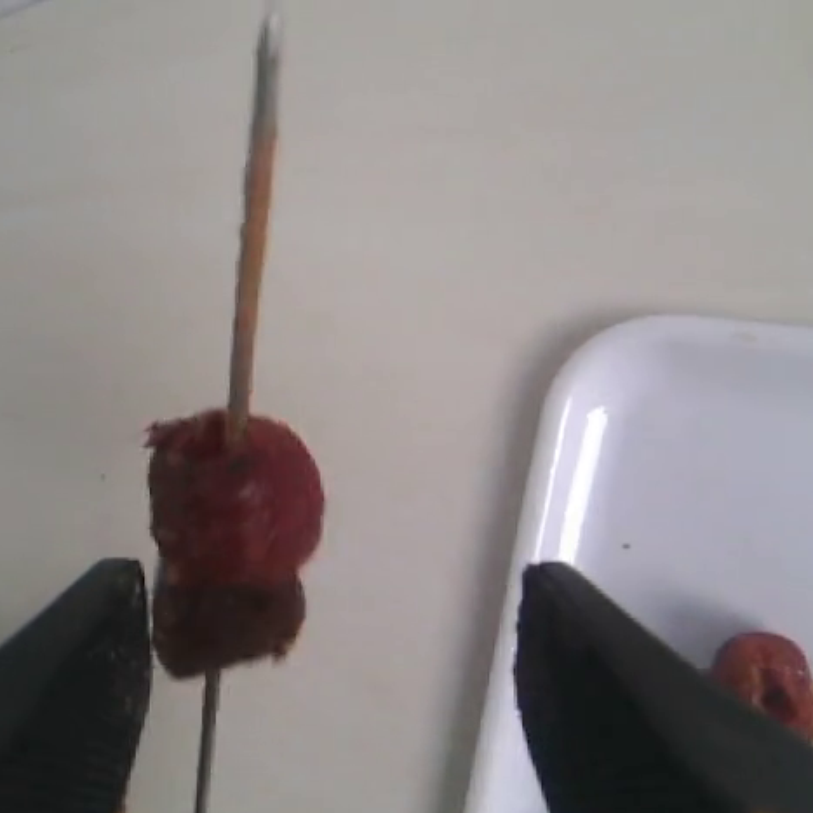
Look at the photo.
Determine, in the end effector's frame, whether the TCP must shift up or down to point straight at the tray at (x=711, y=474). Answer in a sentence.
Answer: The gripper should go down.
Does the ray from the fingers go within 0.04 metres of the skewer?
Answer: No
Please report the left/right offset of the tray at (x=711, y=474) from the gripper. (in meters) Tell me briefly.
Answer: Just about 0.100 metres right.
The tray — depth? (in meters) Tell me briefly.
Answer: Depth: 0.223 metres.
